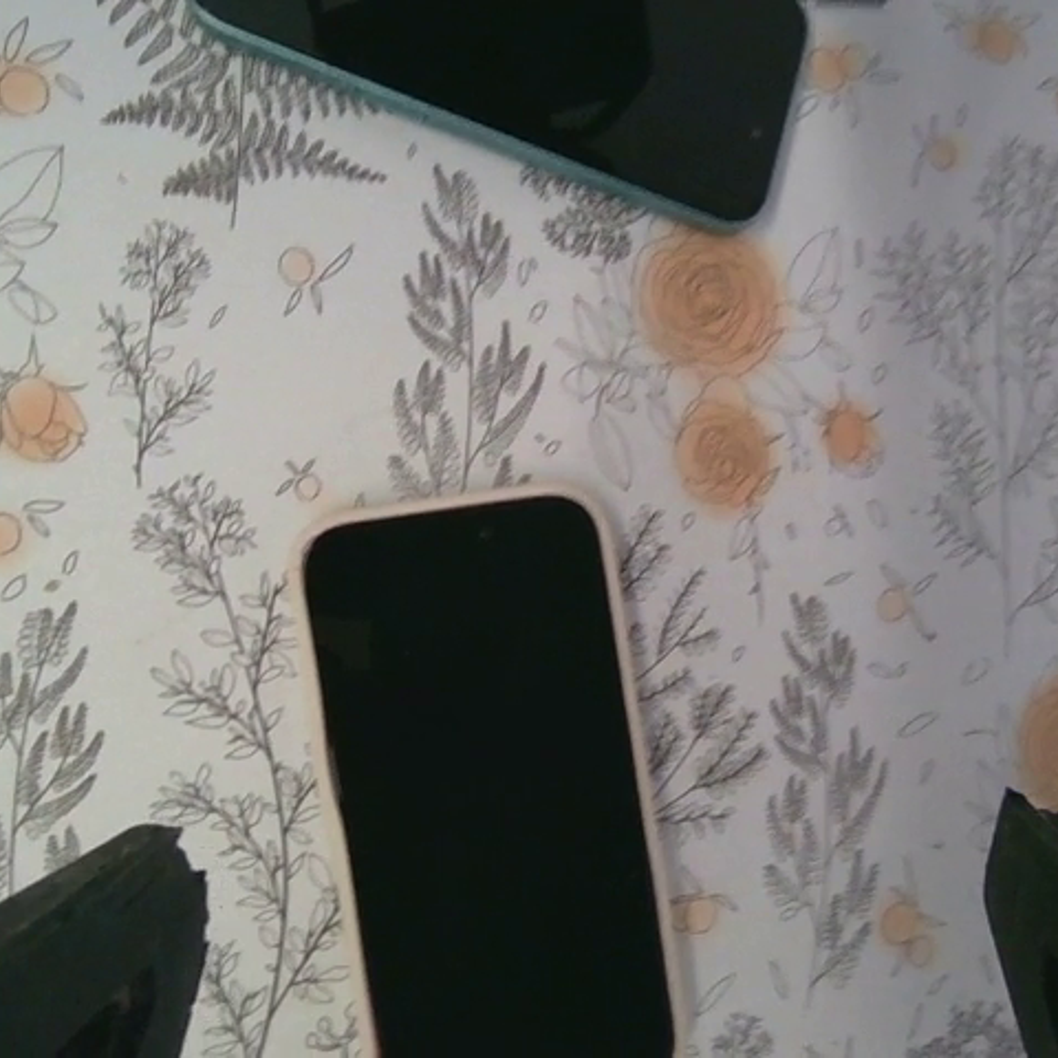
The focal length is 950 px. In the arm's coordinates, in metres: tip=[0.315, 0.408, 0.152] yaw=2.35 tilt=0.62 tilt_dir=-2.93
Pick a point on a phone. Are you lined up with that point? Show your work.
Phone: pixel (479, 748)
Going straight down, the gripper lands at: (428, 724)
Error right in the picture: about 0.012 m
Error up in the picture: about -0.006 m
Picture right, in the arm's axes = (cos(yaw), sin(yaw)) = (cos(2.35), sin(2.35)) = (-0.703, 0.711)
Picture up, in the arm's axes = (-sin(yaw), cos(yaw)) = (-0.711, -0.703)
Move = error right * picture right + error up * picture up = 0.012 * (-0.703, 0.711) + (-0.006) * (-0.711, -0.703) = (-0.004, 0.013) m
New position = tip + move = (0.315, 0.408) + (-0.004, 0.013) = (0.311, 0.421) m
Distance to move = sqrt((-0.004)^2 + 0.013^2) = 0.014 m
Lined up (within 0.02 m)? 0.014 < 0.02, so yes
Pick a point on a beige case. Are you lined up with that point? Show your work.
Beige case: pixel (355, 516)
Going straight down, the gripper lands at: (428, 724)
Error right in the picture: about -0.016 m
Error up in the picture: about 0.047 m
Picture right, in the arm's axes = (cos(yaw), sin(yaw)) = (cos(2.35), sin(2.35)) = (-0.703, 0.711)
Picture up, in the arm's axes = (-sin(yaw), cos(yaw)) = (-0.711, -0.703)
Move = error right * picture right + error up * picture up = -0.016 * (-0.703, 0.711) + 0.047 * (-0.711, -0.703) = (-0.022, -0.044) m
New position = tip + move = (0.315, 0.408) + (-0.022, -0.044) = (0.293, 0.364) m
Distance to move = sqrt((-0.022)^2 + (-0.044)^2) = 0.049 m
Lined up (within 0.02 m)? 0.049 >= 0.02, so no
